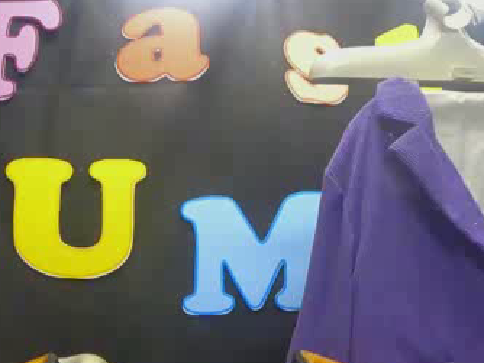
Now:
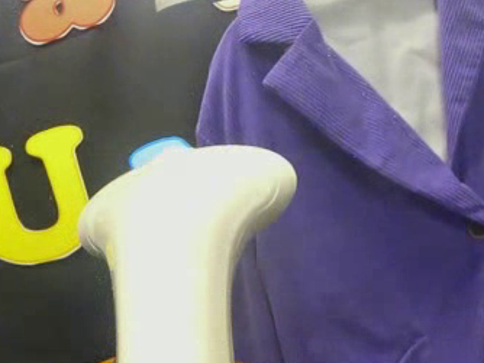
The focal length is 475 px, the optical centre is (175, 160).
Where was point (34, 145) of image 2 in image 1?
[97, 169]
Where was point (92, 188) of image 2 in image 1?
[139, 224]
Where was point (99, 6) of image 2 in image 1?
[193, 64]
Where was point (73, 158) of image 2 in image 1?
[131, 191]
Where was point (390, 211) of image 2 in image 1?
[451, 259]
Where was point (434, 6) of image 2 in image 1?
out of view
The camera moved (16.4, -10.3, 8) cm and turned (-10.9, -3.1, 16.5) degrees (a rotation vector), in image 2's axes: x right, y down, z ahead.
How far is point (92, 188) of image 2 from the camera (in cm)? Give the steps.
Same point in image 1: (139, 224)
Lens distortion: too large to triangulate
Estimated depth ≈ 99.5 cm
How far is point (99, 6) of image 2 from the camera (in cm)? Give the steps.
Same point in image 1: (193, 64)
Lens distortion: too large to triangulate
Estimated depth ≈ 101.2 cm
